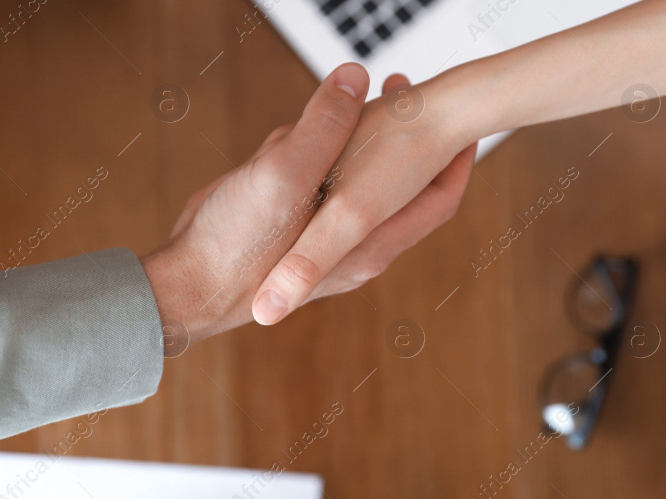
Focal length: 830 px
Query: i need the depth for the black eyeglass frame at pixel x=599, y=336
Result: 59.3cm.
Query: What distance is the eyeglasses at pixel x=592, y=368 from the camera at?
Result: 58.8cm.
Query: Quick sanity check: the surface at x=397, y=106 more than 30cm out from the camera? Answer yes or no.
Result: Yes.
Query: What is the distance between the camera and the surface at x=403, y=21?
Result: 60.0cm.
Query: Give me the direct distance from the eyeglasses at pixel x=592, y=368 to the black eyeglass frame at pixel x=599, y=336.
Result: 2.3cm.
